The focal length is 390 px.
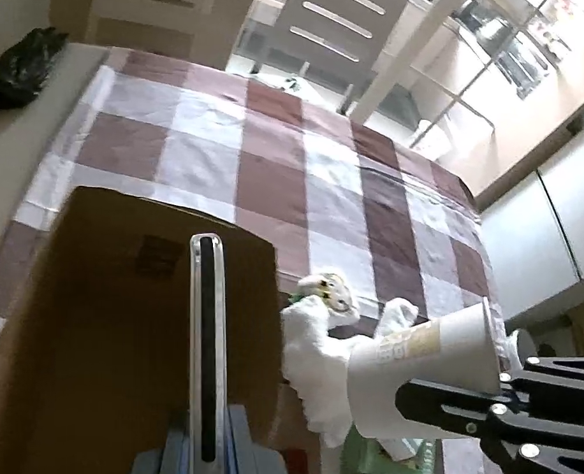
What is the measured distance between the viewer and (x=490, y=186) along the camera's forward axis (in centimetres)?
180.5

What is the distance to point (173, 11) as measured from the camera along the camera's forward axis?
1.055 m

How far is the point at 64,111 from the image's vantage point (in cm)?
46.8

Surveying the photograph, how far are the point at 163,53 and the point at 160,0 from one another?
0.655 feet

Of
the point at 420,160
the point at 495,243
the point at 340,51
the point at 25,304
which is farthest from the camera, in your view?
the point at 495,243

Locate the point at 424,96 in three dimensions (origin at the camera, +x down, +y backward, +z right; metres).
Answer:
(-1.028, -2.596, 0.975)

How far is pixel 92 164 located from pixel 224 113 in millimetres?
233

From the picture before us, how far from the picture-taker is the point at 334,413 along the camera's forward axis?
0.357 m

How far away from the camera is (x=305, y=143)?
642 mm

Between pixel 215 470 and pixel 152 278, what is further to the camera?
pixel 152 278

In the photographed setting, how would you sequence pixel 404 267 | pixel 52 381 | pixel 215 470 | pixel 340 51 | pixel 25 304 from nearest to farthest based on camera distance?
pixel 215 470, pixel 25 304, pixel 52 381, pixel 404 267, pixel 340 51

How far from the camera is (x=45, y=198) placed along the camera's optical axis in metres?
0.379

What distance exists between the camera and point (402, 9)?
1.151m

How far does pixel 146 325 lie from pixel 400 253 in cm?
40.7

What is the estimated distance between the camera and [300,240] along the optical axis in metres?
0.519

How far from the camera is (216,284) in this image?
0.113 metres

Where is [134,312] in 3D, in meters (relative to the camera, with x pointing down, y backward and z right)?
(0.069, -0.343, -0.148)

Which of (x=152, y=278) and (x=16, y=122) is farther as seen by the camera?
(x=16, y=122)

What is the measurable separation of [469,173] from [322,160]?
1643mm

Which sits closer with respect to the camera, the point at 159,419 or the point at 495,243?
the point at 159,419

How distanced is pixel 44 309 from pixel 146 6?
3.738ft

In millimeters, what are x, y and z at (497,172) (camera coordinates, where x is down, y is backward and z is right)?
(-364, -1782, 1046)

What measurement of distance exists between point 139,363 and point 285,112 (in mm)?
496
